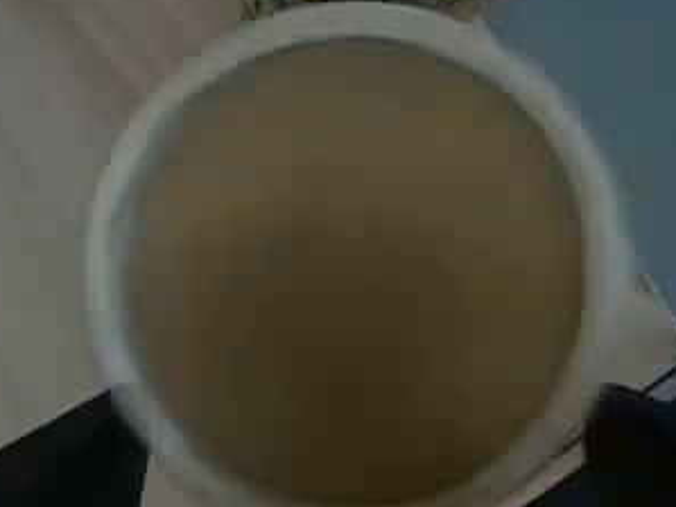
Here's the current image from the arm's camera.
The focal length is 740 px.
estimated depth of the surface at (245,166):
3.3 in
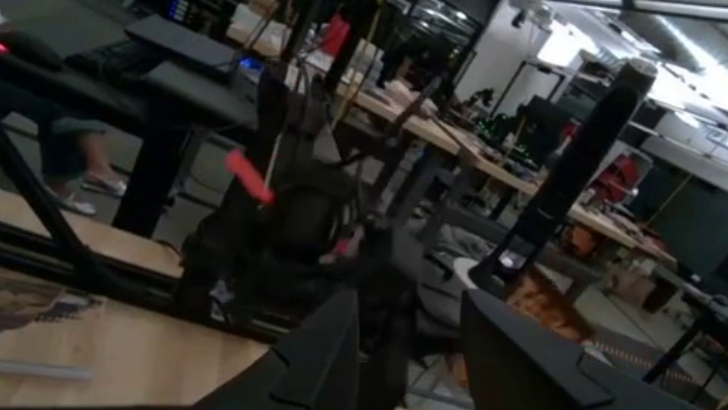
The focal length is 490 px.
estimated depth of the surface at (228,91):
46.5 in
